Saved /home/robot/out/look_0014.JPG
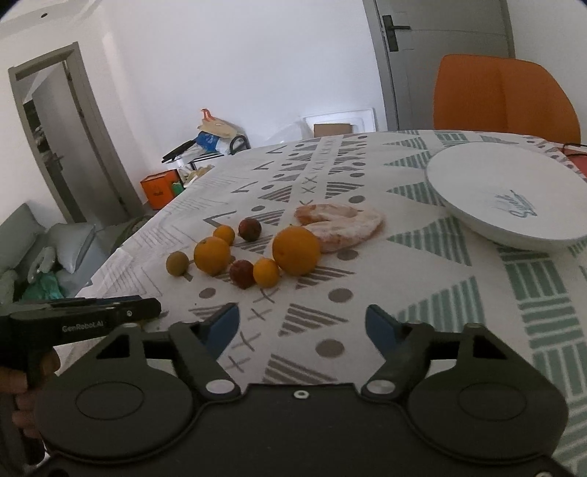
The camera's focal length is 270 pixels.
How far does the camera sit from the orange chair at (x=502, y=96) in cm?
53.9 cm

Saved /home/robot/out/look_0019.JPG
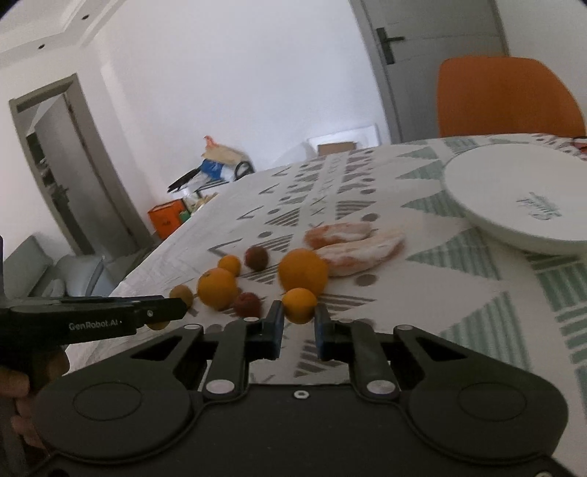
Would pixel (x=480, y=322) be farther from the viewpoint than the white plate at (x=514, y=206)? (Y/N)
N

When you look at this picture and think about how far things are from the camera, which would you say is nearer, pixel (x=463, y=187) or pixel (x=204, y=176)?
pixel (x=463, y=187)

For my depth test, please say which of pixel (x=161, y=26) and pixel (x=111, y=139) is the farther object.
pixel (x=111, y=139)

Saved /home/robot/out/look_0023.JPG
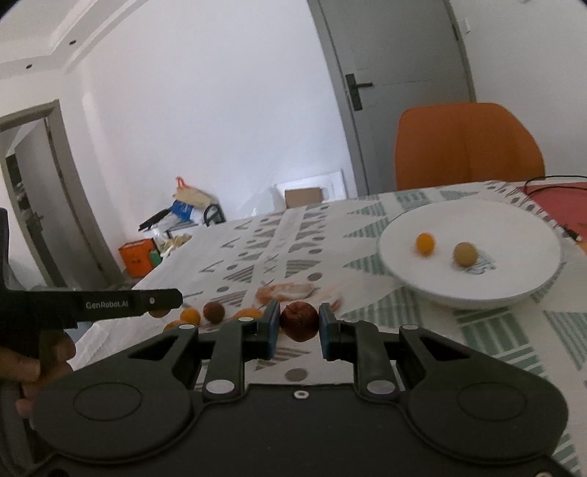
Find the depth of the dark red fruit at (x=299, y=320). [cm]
12.1 cm

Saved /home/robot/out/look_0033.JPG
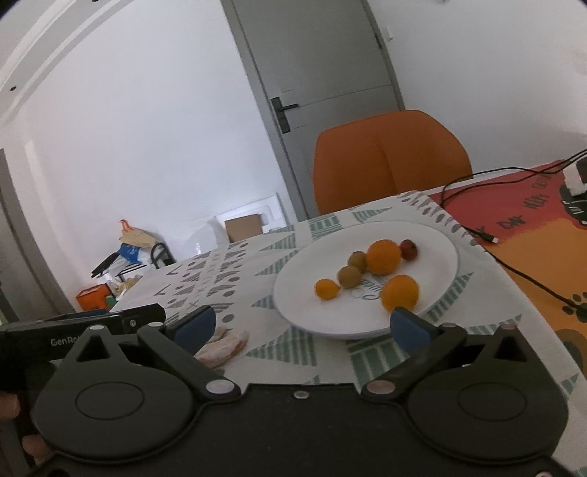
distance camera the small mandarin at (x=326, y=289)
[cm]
30.8 cm

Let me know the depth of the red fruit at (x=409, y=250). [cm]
31.4 cm

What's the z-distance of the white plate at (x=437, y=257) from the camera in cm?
28.2 cm

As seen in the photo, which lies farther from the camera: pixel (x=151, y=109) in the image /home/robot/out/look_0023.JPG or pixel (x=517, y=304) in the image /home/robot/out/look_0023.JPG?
pixel (x=151, y=109) in the image /home/robot/out/look_0023.JPG

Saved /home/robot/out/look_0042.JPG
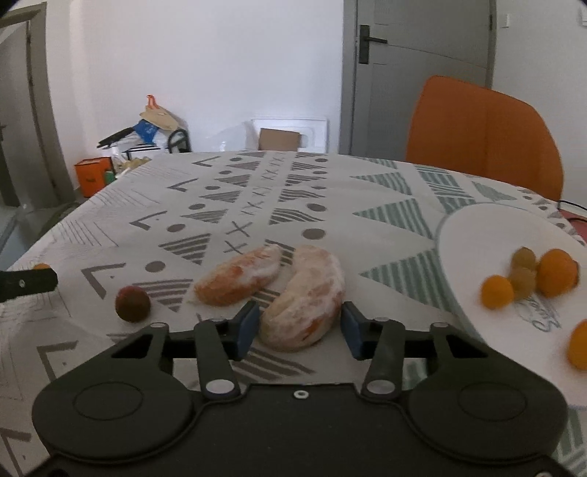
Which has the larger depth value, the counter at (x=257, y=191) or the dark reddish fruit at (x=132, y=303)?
the counter

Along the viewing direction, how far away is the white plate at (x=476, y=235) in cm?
20.0 cm

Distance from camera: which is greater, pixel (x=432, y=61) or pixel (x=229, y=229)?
pixel (x=432, y=61)

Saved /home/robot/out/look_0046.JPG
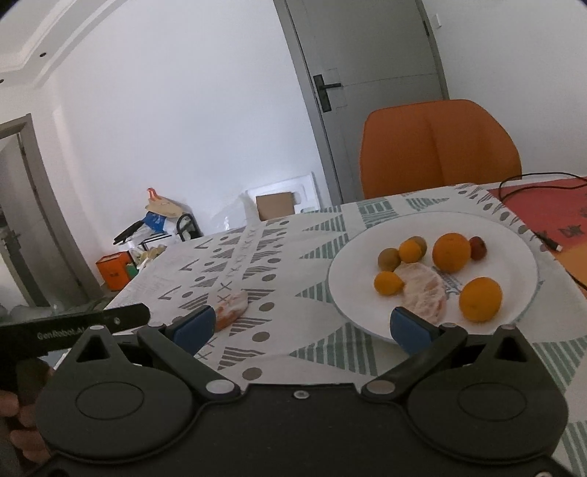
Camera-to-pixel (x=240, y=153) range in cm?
171.0 cm

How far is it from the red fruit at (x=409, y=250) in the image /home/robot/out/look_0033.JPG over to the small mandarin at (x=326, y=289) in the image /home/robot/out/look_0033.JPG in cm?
11.0 cm

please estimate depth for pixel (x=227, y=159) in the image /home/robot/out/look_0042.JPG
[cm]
40.0 cm

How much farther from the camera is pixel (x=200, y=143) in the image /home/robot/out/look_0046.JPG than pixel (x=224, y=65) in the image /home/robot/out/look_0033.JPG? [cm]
26.7 cm

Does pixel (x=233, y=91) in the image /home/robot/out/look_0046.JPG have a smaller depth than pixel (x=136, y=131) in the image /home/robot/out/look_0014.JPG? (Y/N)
Y

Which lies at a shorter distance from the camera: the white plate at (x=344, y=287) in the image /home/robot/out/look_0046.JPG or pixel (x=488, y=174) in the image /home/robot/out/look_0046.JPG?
the white plate at (x=344, y=287) in the image /home/robot/out/look_0046.JPG

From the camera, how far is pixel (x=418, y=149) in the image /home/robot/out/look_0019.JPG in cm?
42.4 cm

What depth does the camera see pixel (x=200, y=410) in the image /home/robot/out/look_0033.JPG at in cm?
4.7 cm

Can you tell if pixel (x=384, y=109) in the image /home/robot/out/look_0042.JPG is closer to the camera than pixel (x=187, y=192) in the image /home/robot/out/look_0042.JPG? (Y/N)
N

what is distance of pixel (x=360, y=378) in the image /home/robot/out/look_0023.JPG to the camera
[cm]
6.1 cm

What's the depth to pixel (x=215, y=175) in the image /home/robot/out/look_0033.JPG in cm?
173.6 cm

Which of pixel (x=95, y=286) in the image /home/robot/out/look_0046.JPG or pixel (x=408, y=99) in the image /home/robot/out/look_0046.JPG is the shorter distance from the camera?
pixel (x=408, y=99) in the image /home/robot/out/look_0046.JPG

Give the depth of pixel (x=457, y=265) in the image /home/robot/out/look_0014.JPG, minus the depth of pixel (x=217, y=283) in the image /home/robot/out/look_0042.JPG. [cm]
2.7 cm

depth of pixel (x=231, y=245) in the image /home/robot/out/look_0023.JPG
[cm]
49.7 cm

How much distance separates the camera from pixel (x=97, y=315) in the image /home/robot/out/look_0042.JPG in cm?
16.0 cm

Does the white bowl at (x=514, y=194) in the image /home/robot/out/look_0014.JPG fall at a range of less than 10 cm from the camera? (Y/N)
N

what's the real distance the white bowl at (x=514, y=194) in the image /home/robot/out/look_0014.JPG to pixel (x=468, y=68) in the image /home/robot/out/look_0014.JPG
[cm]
55.9 cm

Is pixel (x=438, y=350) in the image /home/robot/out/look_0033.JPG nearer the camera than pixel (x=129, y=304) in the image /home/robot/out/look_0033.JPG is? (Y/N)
Y

